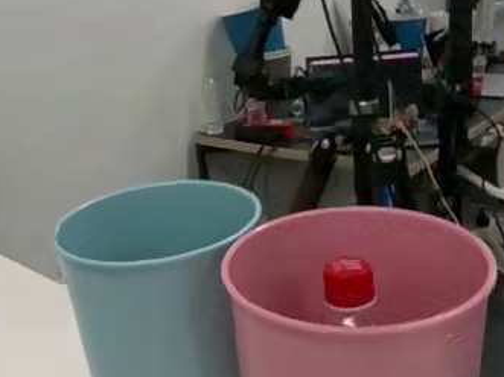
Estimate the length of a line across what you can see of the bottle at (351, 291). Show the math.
True size ≈ 2.8 cm
Endpoints: (325, 293), (374, 291)
Size in pixels = √((374 − 325)² + (293 − 291)²) = 49 px
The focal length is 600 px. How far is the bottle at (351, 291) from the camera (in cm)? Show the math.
Depth = focal length × true size / size in pixels = 600 × 2.8 / 49 = 34.3 cm
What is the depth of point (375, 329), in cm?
29.7
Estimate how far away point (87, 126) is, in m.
1.74
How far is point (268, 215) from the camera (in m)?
2.35
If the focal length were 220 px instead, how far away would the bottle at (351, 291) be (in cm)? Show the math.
Depth = focal length × true size / size in pixels = 220 × 2.8 / 49 = 12.6 cm
